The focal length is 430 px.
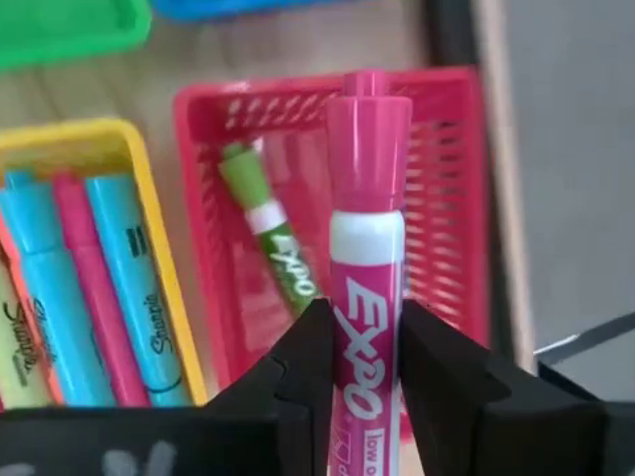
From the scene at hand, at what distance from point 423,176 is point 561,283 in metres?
1.357

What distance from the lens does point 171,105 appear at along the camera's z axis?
0.187m

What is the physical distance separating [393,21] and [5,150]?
0.557 ft

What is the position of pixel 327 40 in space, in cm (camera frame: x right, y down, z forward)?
(0.5, -9.2, 19.9)

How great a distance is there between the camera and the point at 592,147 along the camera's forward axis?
4.202 feet

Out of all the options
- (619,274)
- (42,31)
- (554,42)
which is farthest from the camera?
(619,274)

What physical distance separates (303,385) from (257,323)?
0.152 metres

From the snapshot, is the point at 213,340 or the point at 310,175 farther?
the point at 310,175

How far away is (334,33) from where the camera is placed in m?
0.199

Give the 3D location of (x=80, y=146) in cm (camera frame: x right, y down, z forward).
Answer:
(-7.6, -2.9, 13.8)

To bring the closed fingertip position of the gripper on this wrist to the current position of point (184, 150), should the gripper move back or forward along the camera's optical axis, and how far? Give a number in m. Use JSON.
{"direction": "forward", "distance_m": 0.030}

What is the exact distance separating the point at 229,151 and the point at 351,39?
0.080 m

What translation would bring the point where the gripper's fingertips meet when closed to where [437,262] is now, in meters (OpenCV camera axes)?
(0.045, -0.007, 0.095)

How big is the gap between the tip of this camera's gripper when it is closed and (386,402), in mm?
23

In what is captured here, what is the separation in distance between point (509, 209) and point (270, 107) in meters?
0.146

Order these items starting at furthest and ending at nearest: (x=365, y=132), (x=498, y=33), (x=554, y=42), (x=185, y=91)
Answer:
(x=554, y=42) → (x=498, y=33) → (x=185, y=91) → (x=365, y=132)

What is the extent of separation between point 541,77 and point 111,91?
1.300 meters

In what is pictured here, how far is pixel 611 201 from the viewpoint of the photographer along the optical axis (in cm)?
133.8

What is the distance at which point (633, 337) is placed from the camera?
58.59 inches

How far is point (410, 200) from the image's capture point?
21.2 cm

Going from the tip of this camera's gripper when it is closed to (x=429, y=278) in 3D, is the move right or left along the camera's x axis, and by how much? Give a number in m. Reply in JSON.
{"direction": "right", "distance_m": 0.043}

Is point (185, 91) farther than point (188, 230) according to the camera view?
No

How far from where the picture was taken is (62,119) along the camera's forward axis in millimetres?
176

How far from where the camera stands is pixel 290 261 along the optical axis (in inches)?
7.69

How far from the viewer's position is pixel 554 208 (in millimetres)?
1278

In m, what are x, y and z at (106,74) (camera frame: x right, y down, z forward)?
(-0.087, -0.067, 0.177)

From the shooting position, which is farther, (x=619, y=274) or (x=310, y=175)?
(x=619, y=274)
